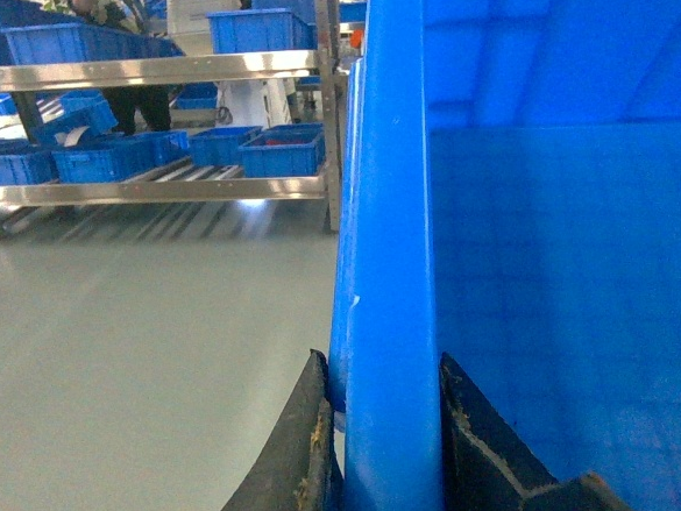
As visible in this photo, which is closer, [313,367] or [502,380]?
[313,367]

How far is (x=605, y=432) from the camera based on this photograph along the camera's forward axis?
0.682ft

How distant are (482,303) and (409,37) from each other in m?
0.161

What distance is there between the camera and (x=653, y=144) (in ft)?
0.918

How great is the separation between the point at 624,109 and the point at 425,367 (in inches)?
10.97

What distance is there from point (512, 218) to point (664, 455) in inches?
5.25

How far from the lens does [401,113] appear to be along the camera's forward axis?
0.104 m

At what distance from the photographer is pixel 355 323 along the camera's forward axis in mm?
81

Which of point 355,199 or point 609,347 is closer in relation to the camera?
point 355,199

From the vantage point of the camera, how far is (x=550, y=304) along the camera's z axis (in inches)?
9.49

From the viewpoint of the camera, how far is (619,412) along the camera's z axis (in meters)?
0.212

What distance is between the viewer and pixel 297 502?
0.062m

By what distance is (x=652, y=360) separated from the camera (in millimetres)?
224

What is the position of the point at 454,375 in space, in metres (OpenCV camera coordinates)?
(0.020, 0.022, 0.084)

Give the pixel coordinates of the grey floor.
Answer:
[134,347]

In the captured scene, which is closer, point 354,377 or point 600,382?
point 354,377

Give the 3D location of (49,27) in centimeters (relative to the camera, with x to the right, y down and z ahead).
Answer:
(-119.9, -94.3, 195.0)
